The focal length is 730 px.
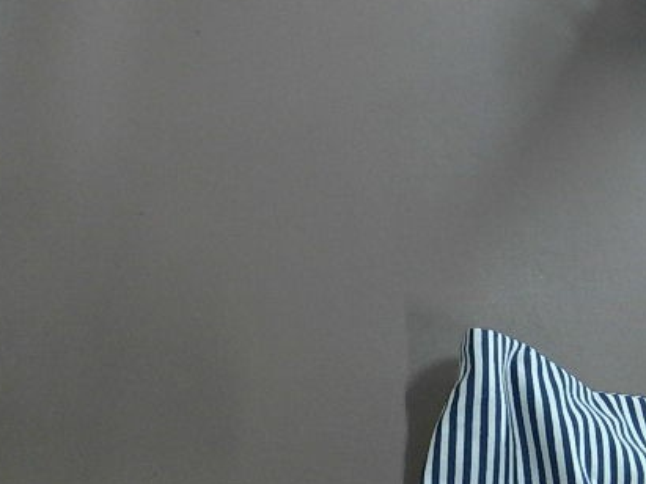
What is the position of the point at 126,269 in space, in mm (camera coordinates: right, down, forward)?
(-84, 12, 317)

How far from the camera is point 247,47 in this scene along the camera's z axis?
1.253 feet

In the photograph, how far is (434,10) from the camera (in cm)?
41.6

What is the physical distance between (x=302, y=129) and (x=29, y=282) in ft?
0.475

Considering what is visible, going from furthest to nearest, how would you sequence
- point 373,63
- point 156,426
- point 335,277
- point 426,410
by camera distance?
1. point 373,63
2. point 335,277
3. point 426,410
4. point 156,426

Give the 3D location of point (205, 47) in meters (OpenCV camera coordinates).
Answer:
(-0.059, -0.097, 0.377)

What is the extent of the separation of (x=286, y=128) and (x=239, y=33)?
0.060 m

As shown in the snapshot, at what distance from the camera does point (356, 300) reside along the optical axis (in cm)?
32.9

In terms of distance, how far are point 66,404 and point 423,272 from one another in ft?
0.540

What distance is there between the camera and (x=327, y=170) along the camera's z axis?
0.357 metres

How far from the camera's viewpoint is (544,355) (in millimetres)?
333

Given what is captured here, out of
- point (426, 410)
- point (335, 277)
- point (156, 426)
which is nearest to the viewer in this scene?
point (156, 426)

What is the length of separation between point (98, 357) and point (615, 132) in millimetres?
291

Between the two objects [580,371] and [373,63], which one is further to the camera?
[373,63]

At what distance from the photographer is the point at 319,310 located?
1.061 ft

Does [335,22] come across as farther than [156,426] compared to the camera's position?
Yes

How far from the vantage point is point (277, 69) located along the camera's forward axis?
1.243 ft

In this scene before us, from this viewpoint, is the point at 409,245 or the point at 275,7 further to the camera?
the point at 275,7

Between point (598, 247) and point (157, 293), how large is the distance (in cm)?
21.5

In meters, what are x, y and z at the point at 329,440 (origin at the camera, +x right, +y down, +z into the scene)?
(0.003, 0.082, 0.298)

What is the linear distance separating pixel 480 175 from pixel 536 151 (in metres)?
0.038

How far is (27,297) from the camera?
0.304 m

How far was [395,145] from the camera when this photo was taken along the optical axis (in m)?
0.371
